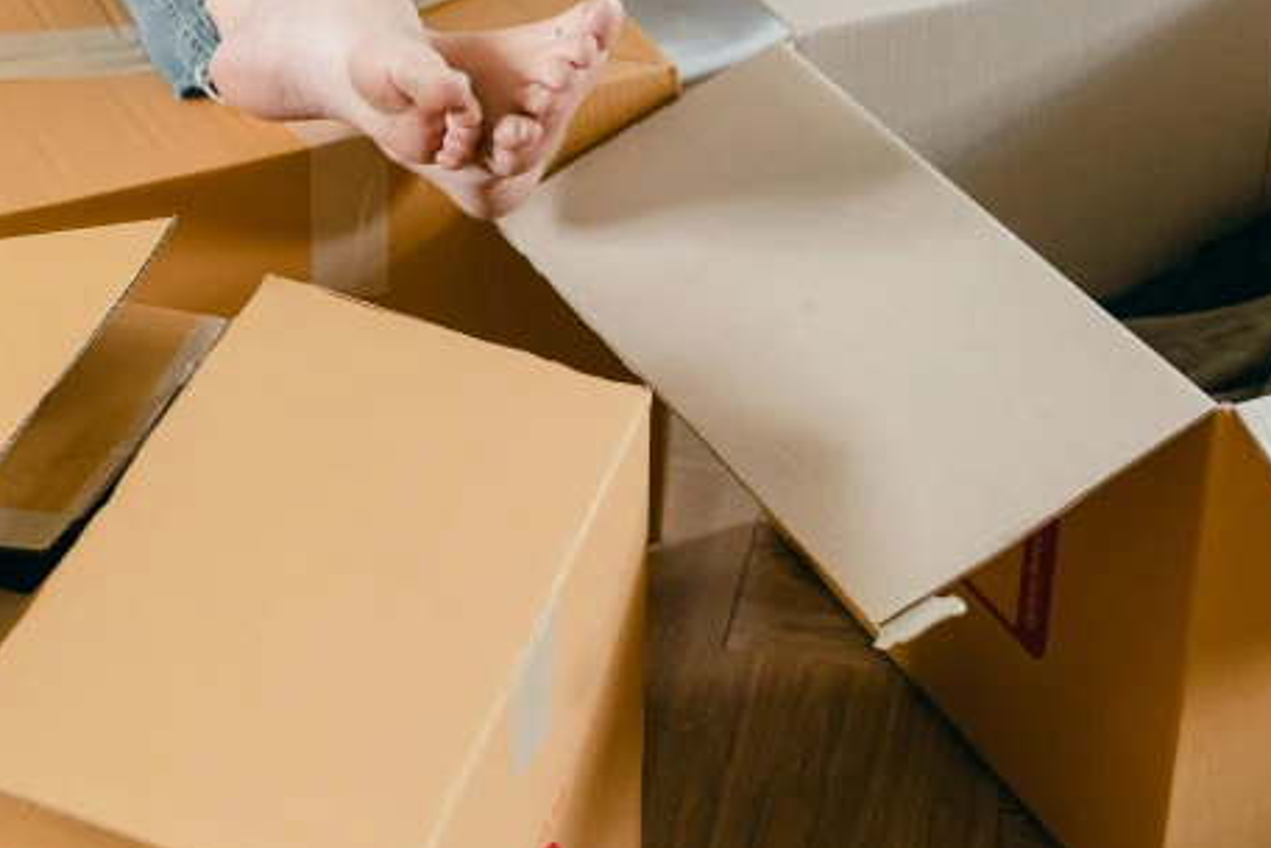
(1) Does the box flap at x=302, y=603 lie farther from the camera than the cardboard box at x=163, y=146? Return a boolean.
Solution: false
(2) Say the depth of the spot at pixel x=695, y=255. (Unit: feet) Just the number.
Solution: 6.6
(3) For this image, determine the depth of the spot at pixel x=533, y=433. (Unit: feet) Just the number.
Solution: 6.0
(4) Estimate the camera's range to the spot at pixel x=491, y=96. (Unit: feet) Just the number.
Solution: 6.6
(5) Compute the depth of the spot at pixel x=333, y=377 in camera coordinates. (Unit: feet) Just the number.
Solution: 6.0
